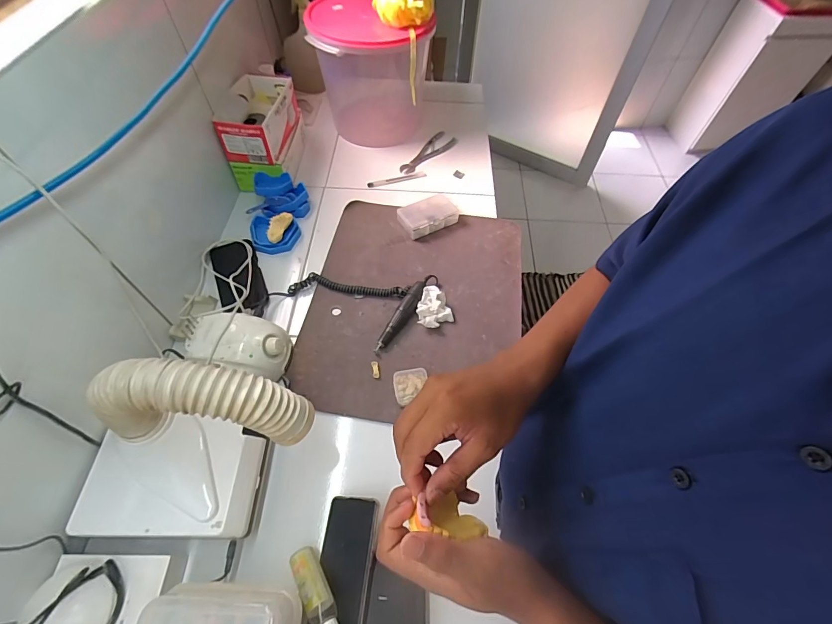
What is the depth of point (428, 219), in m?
0.81
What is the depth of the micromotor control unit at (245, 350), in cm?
62.4
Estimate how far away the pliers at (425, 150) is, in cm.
98.3
